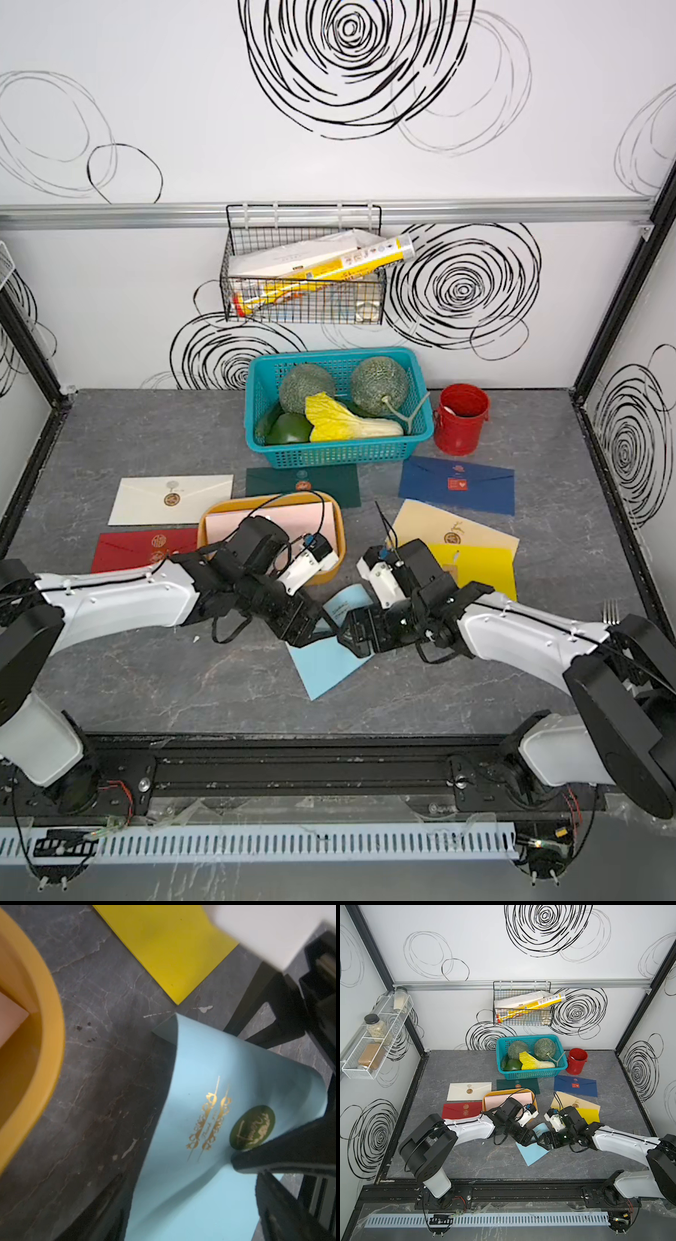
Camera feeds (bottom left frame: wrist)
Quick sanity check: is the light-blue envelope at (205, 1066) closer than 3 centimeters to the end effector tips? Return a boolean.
false
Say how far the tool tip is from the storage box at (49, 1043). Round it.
Close to 8 centimeters.
